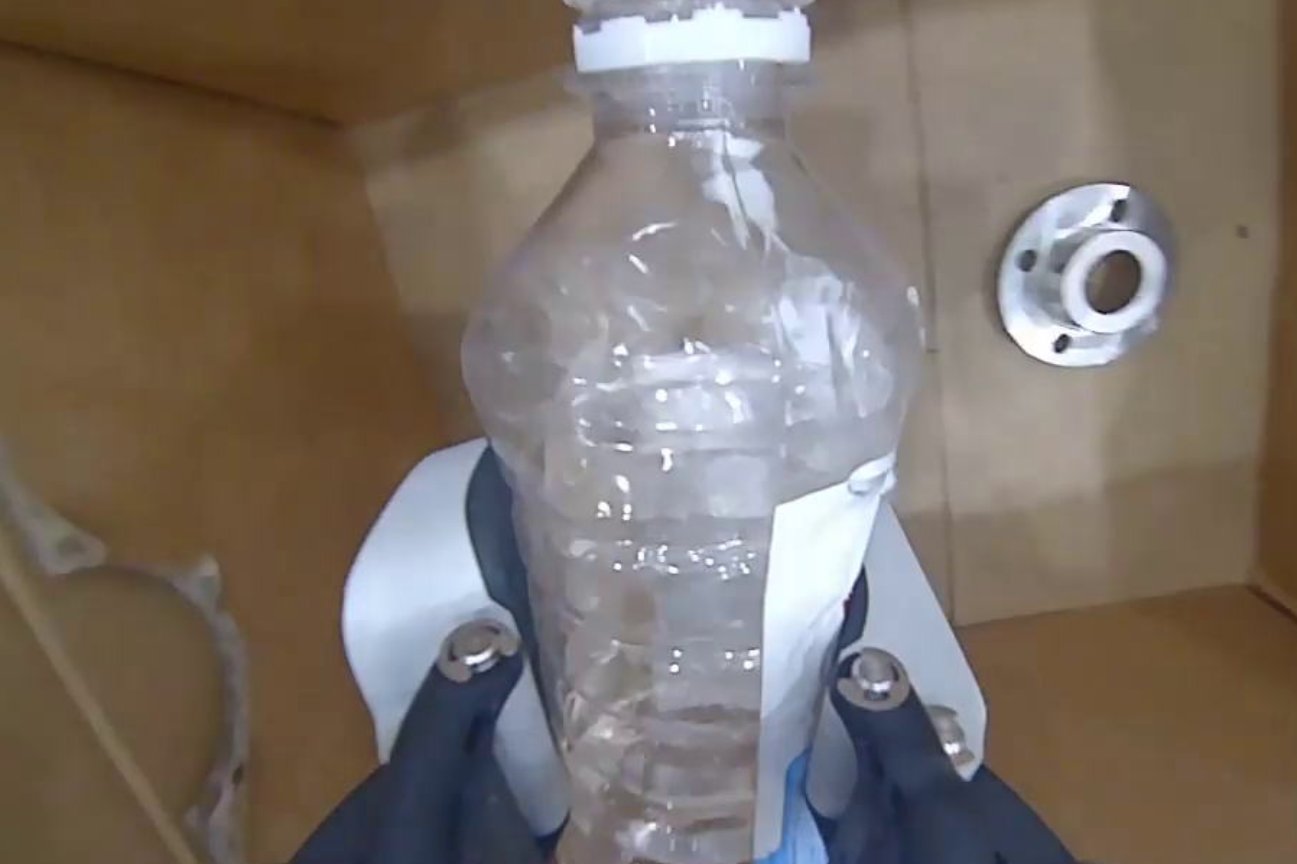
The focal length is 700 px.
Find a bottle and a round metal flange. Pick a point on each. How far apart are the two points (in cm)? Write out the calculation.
Bottle: pixel (691, 363), depth ≈ 8.2 cm
Round metal flange: pixel (1082, 279), depth ≈ 20.9 cm
Gap across the image ≈ 13.2 cm
Depth gap = 20.9 - 8.2 = 12.7 cm
Total distance = sqrt(gap across the image^2 + depth gap^2) = sqrt(13.2^2 + 12.7^2) = 18.3 cm
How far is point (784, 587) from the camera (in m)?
0.093
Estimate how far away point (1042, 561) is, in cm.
25.2
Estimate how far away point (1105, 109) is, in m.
0.205
